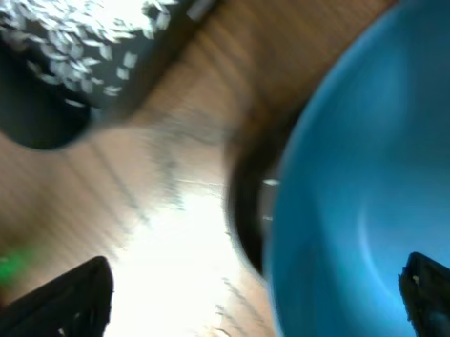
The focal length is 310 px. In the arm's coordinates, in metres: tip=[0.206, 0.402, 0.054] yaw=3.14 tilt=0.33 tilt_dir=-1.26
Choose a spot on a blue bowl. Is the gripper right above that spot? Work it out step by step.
Blue bowl: pixel (420, 165)
Going straight down, the gripper lands at: (264, 226)
Gap right in the picture ~ 0.073 m
Gap up in the picture ~ 0.031 m
Picture right, in the arm's axes = (cos(yaw), sin(yaw)) = (cos(3.14), sin(3.14)) = (-1.000, 0.002)
Picture up, in the arm's axes = (-sin(yaw), cos(yaw)) = (-0.002, -1.000)
Move = gap right * picture right + gap up * picture up = 0.073 * (-1.000, 0.002) + 0.031 * (-0.002, -1.000) = (-0.073, -0.031) m
Target = tip + move = (0.206, 0.402) + (-0.073, -0.031) = (0.133, 0.371) m
Distance to move = sqrt((-0.073)**2 + (-0.031)**2) = 0.079 m
Lined up (within 0.02 m)? 0.079 >= 0.02, so no
